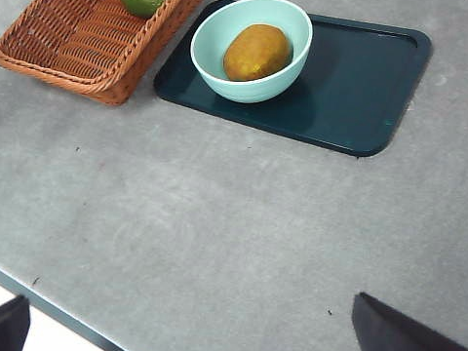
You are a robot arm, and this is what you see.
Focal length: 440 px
Direction check: does moving the small oval brownish-orange fruit to the dark rectangular plate at pixel (358, 86) mean going left or right in the image?
=> right
Can you tell me whether the gripper should move up or down in the image to get closer to the small oval brownish-orange fruit?
=> up
